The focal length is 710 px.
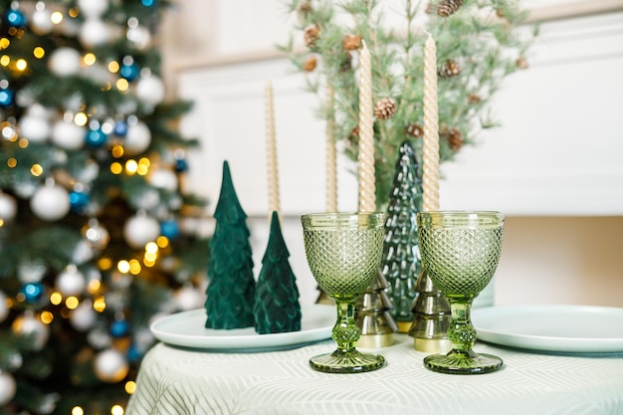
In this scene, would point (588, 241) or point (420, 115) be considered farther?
point (588, 241)

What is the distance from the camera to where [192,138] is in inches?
96.7

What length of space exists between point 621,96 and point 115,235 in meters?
1.59

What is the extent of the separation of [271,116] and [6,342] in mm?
1180

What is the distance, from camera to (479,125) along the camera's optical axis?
1.91m

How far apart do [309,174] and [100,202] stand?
26.0 inches

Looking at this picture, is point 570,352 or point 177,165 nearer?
point 570,352

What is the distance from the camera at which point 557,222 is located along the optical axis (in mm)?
1844

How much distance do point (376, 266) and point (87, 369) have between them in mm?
1599

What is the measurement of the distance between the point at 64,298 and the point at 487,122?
4.85ft

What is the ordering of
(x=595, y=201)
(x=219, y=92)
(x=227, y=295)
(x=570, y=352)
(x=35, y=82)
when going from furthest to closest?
(x=219, y=92) → (x=35, y=82) → (x=595, y=201) → (x=227, y=295) → (x=570, y=352)

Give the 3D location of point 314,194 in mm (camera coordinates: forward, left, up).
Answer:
(2236, -11, 41)

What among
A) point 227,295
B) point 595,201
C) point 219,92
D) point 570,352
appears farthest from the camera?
point 219,92

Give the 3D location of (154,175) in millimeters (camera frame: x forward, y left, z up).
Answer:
(2262, 503, 102)

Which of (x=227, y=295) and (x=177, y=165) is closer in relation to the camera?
(x=227, y=295)

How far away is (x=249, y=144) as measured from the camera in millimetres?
2453

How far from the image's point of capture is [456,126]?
114 centimetres

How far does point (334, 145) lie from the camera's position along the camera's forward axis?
1181 millimetres

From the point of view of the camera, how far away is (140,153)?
2.32m

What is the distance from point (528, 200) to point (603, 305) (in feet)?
1.04

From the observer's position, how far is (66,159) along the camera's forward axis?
2105 mm

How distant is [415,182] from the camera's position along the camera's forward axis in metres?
1.04

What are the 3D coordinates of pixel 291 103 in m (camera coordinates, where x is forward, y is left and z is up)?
(2.29, 0.07, 0.34)
